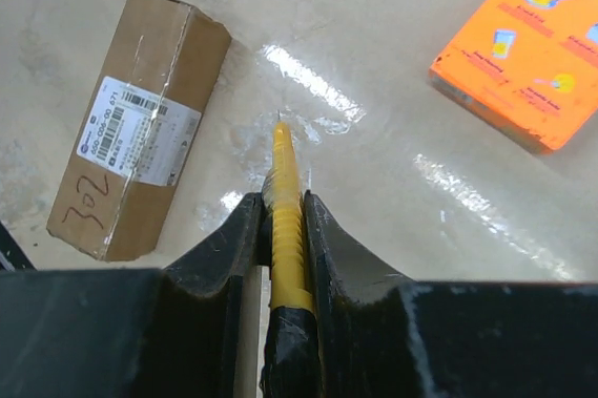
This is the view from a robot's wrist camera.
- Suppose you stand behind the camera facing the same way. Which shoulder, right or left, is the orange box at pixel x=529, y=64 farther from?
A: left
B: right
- A
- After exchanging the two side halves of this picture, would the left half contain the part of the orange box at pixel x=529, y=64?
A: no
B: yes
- B
